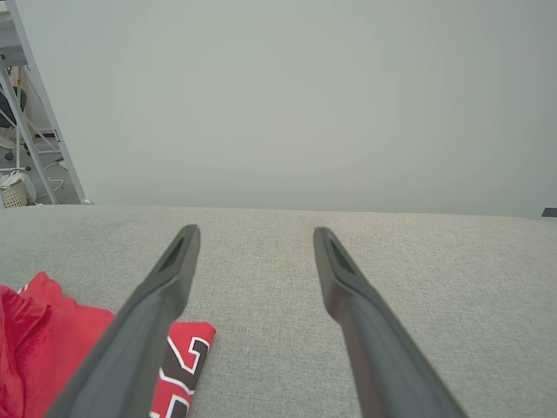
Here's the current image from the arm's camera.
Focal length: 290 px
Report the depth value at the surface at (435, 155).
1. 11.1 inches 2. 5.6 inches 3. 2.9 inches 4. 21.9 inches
4.
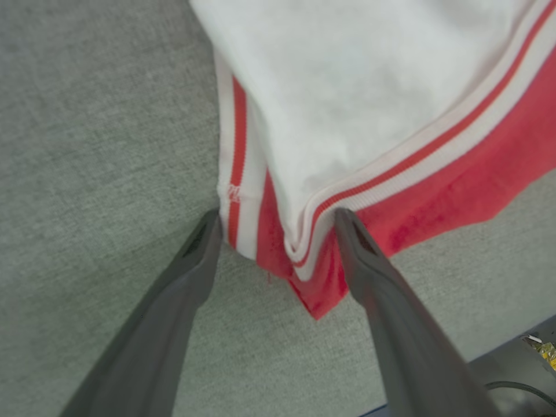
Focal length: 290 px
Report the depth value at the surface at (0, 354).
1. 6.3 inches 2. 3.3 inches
2.
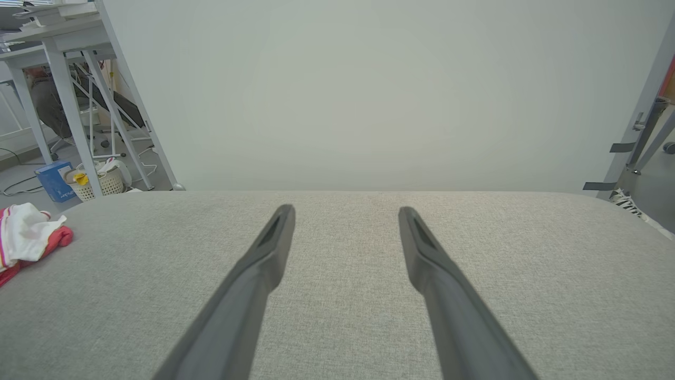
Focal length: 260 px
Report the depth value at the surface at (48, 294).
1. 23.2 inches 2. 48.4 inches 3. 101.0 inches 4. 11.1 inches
4.
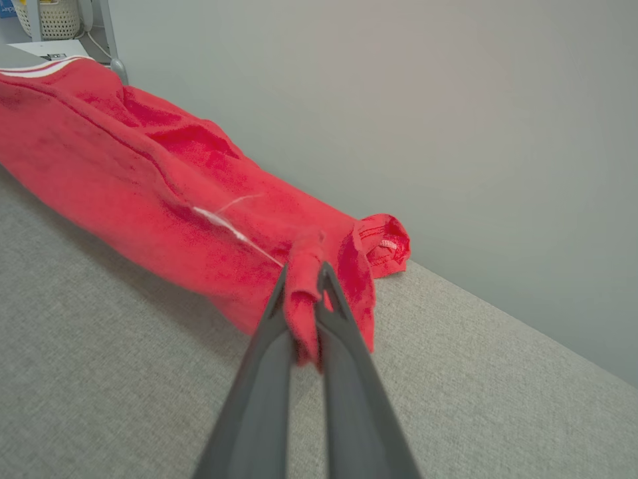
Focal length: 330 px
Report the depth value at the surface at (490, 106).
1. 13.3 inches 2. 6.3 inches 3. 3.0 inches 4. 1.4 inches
1.
